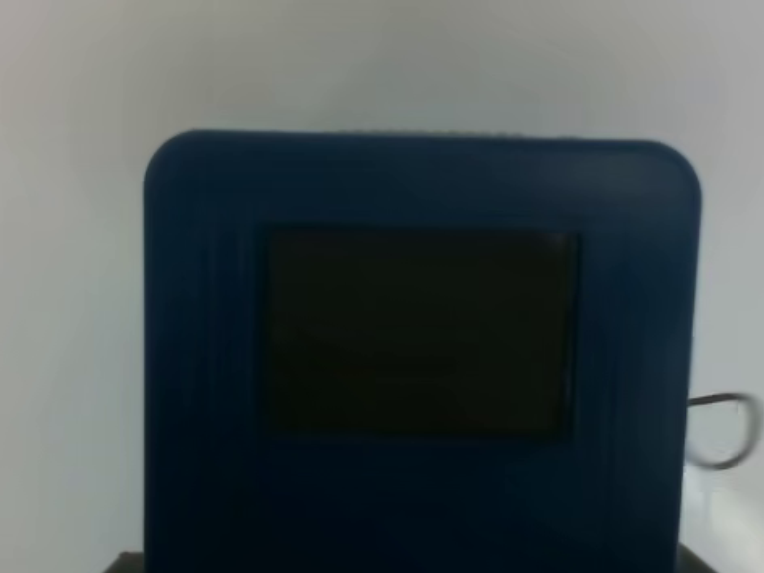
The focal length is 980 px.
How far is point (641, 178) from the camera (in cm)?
9.7
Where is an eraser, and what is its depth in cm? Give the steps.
Pixel: (416, 439)
Edge pixels: (145, 453), (684, 455)
Span in pixels = sqrt((684 - 145)^2 + (455 - 453)^2) = 539 px
True span ≈ 5.4 cm
Depth = focal length * true span / span in pixels = 980 * 5.4 / 539 = 9.8 cm
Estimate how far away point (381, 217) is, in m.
0.096
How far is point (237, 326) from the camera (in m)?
0.096
